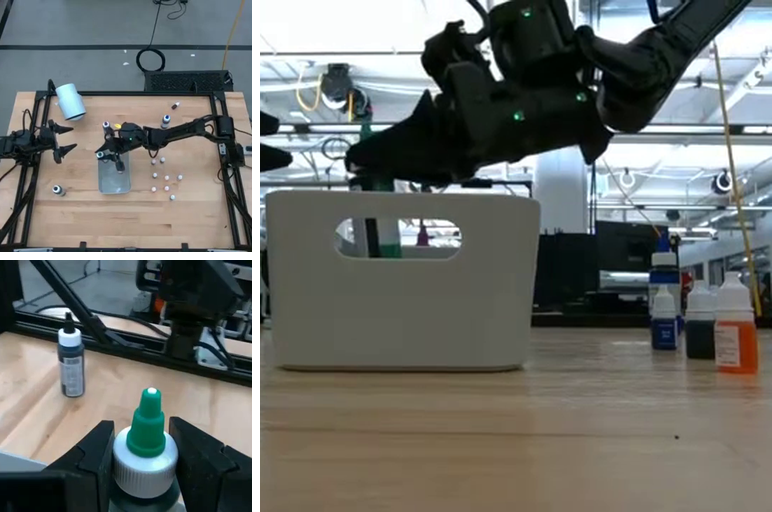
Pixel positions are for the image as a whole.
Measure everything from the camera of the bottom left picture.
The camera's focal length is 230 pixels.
Q: How far are the pincers' tips from the green-capped white bottle at 146,439?
A: 3 centimeters.
